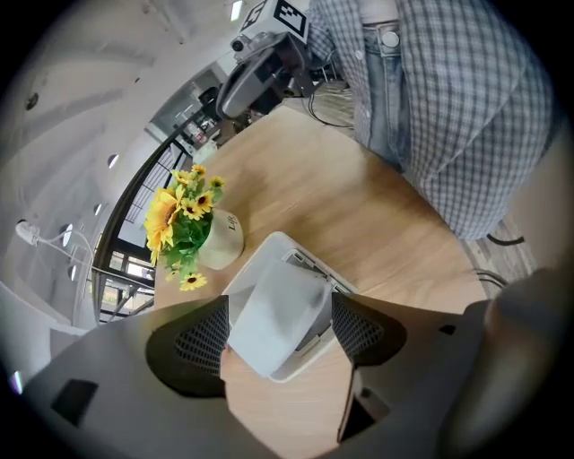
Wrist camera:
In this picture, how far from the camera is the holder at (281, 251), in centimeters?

roughly 16.6 cm

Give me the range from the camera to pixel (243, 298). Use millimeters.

roughly 160 mm

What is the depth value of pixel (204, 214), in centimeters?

roughly 21.0 cm

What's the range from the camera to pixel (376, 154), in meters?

roughly 0.232 m

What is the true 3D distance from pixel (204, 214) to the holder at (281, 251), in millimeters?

roughly 149 mm

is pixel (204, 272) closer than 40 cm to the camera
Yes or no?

yes

